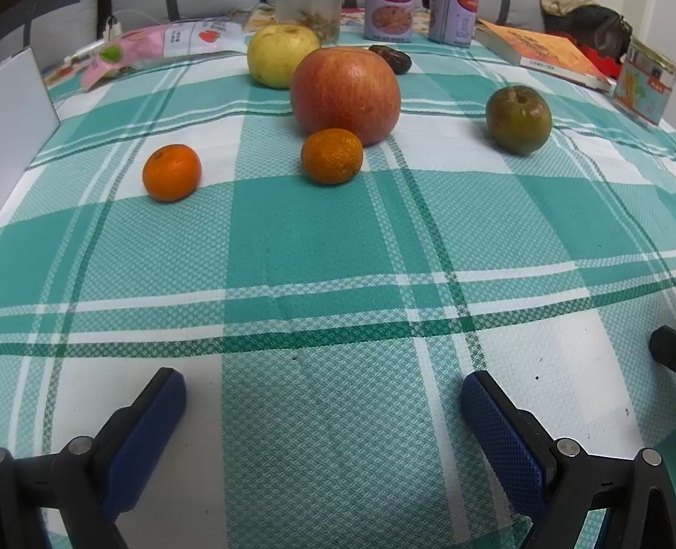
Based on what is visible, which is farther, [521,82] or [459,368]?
[521,82]

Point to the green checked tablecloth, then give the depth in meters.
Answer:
[325, 265], 0.144 meters

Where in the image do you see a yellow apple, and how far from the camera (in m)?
(283,54), 0.229 m

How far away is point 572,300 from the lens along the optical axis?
0.450 feet

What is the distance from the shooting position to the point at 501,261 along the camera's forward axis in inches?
5.89

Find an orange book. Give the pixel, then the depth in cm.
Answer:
[545, 53], 37.0 cm

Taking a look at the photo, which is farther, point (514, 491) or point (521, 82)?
point (521, 82)

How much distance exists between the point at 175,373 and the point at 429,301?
98 mm

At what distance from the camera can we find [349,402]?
10.9cm

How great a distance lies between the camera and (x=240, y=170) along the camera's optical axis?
18.3 cm

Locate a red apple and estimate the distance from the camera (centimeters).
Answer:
(346, 95), 16.6 centimeters

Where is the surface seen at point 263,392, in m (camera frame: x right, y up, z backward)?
(-0.025, -0.040, -0.110)

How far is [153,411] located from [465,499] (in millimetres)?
100

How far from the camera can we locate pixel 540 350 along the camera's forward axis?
122mm

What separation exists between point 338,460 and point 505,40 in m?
0.54

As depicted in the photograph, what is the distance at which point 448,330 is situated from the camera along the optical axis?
12.7 centimetres

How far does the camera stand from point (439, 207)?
169 mm

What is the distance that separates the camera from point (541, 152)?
0.711ft

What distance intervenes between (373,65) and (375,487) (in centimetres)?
20.0

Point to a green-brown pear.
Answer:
(518,118)

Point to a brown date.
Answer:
(390, 57)

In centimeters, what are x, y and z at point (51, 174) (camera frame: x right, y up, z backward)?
(-22.5, 8.1, -19.3)

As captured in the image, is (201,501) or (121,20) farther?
(121,20)
